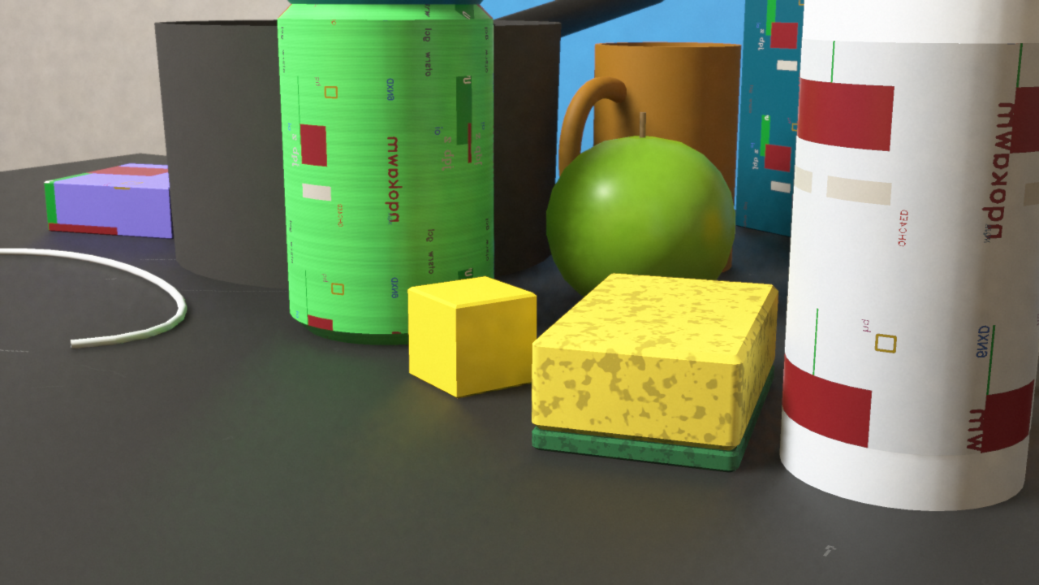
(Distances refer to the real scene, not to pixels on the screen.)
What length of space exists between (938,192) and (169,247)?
446 millimetres

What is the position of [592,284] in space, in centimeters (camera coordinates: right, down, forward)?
(2.9, -0.3, 48.1)

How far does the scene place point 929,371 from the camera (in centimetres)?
29.9

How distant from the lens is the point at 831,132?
0.302m

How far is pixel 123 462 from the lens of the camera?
13.33 inches

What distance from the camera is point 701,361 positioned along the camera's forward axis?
12.86 inches

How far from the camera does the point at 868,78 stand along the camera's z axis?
0.955 ft

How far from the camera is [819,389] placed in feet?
1.038

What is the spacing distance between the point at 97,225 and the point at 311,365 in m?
0.291

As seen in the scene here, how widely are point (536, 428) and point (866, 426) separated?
9.3cm

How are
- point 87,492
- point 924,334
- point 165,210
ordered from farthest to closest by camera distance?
point 165,210 → point 87,492 → point 924,334

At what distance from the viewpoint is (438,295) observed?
399 millimetres

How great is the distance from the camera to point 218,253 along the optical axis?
555mm

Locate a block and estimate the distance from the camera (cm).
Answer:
[472,335], 39.1 cm

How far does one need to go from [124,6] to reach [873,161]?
3.415 m

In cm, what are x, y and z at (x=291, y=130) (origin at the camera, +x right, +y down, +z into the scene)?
(-8.4, -6.0, 44.7)

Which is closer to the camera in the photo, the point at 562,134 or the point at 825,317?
the point at 825,317

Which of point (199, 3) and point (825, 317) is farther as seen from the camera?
point (199, 3)
